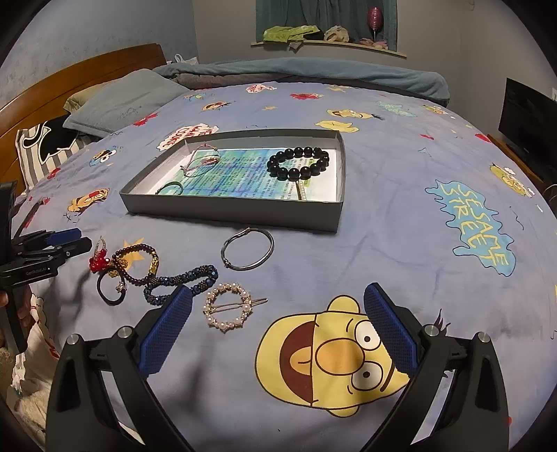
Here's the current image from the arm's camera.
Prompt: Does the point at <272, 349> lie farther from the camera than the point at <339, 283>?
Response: Nope

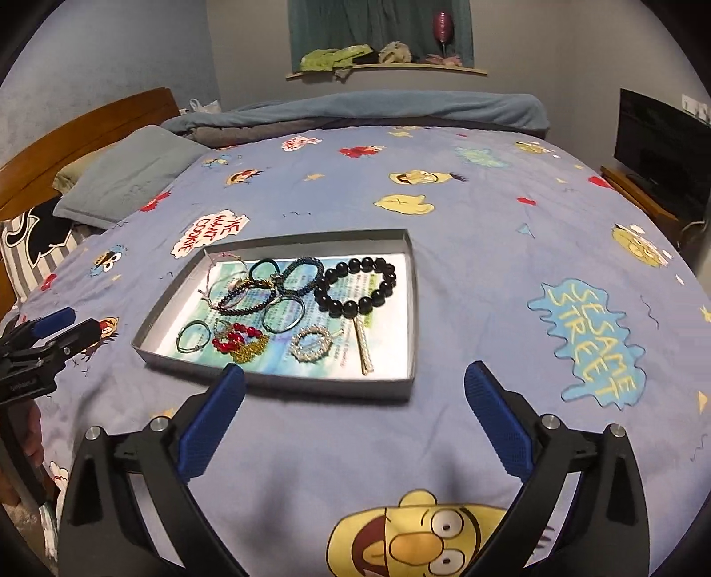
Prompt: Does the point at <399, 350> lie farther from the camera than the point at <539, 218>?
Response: Nope

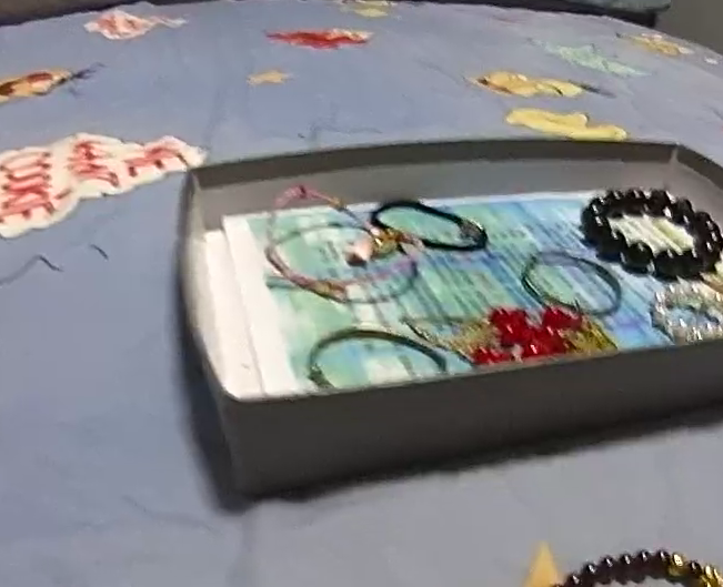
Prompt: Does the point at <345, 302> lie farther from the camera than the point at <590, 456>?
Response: Yep

